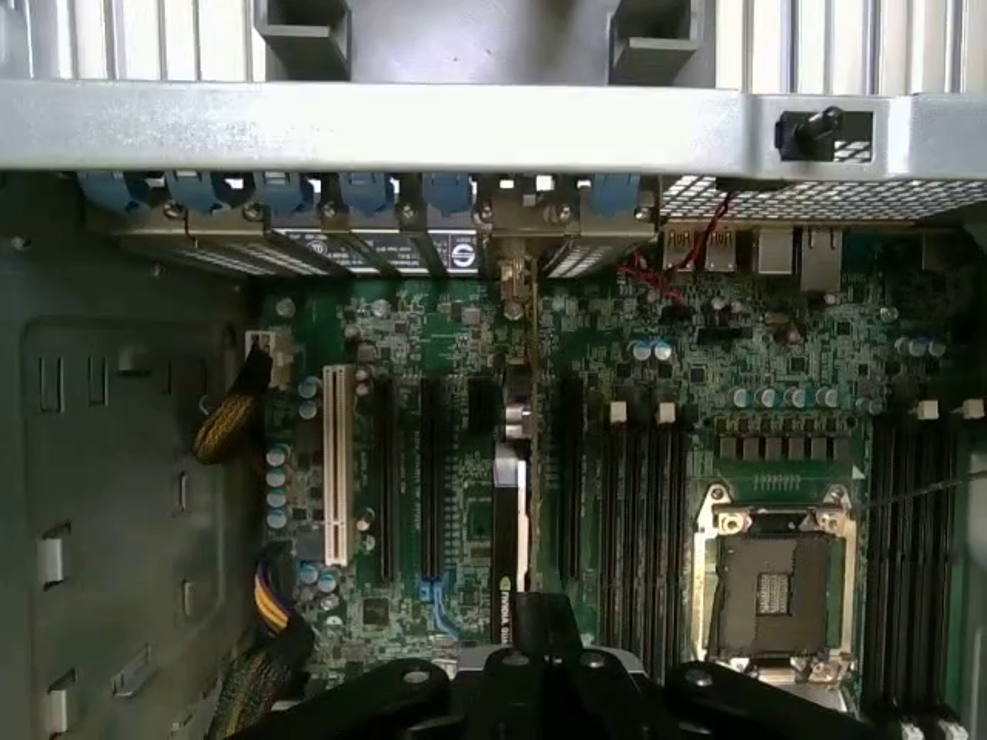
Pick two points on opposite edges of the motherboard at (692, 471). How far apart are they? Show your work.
True size ≈ 31.1 cm
Edge pixels: (267, 471), (955, 471)
Size in pixels = 955 - 267 = 688 px
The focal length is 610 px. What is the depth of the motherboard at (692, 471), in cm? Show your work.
Depth = focal length * true size / size in pixels = 610 * 31.1 / 688 = 27.6 cm
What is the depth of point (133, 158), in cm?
11.4
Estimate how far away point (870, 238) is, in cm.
26.2
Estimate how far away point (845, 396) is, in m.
0.27
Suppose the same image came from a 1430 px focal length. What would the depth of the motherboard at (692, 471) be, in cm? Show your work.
Depth = focal length * true size / size in pixels = 1430 * 31.1 / 688 = 64.6 cm
